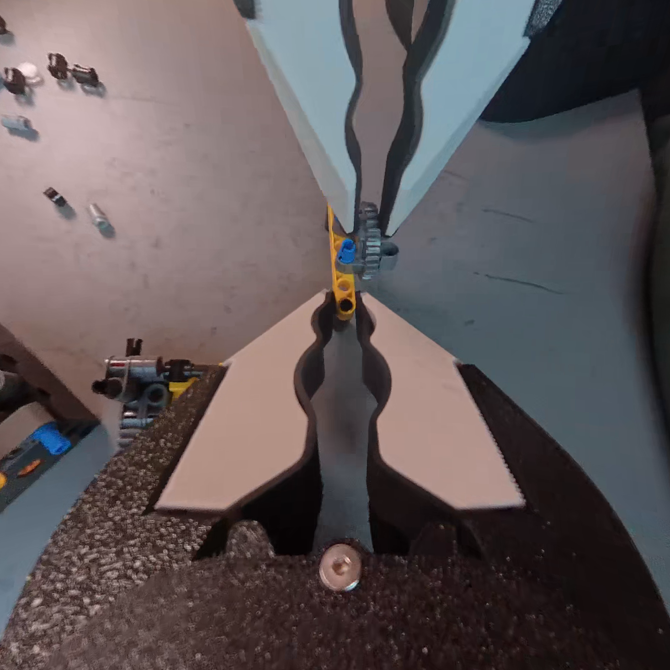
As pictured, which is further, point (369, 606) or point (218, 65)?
point (218, 65)

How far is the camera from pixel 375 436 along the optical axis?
0.253 feet

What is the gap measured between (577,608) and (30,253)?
7.97 inches

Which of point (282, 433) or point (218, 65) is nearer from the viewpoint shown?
point (282, 433)

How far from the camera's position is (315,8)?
79mm

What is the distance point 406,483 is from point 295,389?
34mm

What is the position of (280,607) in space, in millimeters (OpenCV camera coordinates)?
(-7, 36, 48)

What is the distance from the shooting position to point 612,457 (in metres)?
0.16

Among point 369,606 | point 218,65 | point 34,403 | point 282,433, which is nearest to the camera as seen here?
point 369,606

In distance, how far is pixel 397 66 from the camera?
0.21m

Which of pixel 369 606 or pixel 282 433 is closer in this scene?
pixel 369 606

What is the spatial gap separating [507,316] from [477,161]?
8.8 centimetres

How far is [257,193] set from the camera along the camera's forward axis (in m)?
0.17

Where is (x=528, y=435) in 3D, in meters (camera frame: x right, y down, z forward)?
(0.041, 0.021, 0.075)

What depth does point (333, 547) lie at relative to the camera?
0.05 metres

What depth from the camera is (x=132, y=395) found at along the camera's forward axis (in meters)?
0.13

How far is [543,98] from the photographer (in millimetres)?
197

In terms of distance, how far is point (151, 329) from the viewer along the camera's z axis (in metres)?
0.15

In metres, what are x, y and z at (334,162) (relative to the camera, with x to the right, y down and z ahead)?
(0.000, -0.048, 0.103)

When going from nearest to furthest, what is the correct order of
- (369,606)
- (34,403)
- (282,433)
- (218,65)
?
(369,606)
(282,433)
(34,403)
(218,65)

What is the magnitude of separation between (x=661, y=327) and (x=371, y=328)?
144 mm

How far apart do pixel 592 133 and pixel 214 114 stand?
213 mm

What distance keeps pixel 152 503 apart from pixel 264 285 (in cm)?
11.0
